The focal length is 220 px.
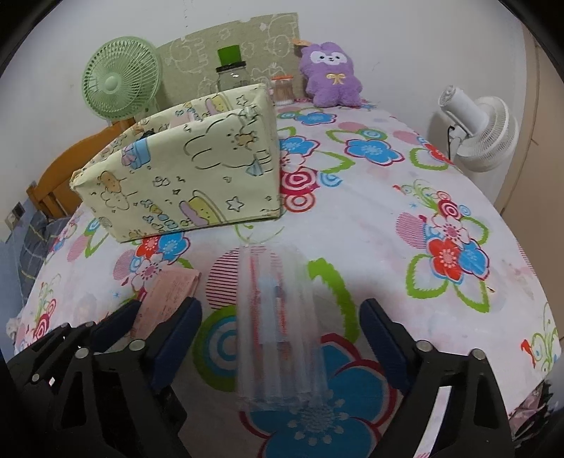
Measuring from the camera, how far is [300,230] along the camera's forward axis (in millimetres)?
174

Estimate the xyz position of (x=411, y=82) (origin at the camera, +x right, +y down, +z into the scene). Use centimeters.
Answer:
(41.9, -50.7, 45.8)

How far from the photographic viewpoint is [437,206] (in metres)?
0.170

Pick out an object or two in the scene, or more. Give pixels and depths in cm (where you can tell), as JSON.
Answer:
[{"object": "purple plush toy", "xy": [331, 74], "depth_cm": 37.9}, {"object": "white fan", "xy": [479, 134]}, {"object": "clear ribbed plastic pack", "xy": [279, 324]}]

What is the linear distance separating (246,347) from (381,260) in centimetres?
10.8

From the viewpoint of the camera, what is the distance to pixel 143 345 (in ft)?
0.214

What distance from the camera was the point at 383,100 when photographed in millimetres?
522

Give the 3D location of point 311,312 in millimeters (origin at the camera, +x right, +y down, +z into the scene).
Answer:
(19, 44, 127)

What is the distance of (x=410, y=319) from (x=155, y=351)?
0.136m

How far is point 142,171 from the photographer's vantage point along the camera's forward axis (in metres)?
0.137

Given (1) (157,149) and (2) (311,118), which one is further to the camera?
(2) (311,118)

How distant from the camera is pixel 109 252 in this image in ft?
0.651

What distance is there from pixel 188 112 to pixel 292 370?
300 millimetres

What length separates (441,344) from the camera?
95 millimetres

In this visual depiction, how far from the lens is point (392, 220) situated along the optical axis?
0.548ft

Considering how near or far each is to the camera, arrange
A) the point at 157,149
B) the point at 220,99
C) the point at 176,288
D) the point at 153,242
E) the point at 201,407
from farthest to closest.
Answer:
the point at 220,99, the point at 153,242, the point at 176,288, the point at 157,149, the point at 201,407

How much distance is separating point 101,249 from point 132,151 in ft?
0.535

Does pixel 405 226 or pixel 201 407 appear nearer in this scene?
pixel 201 407
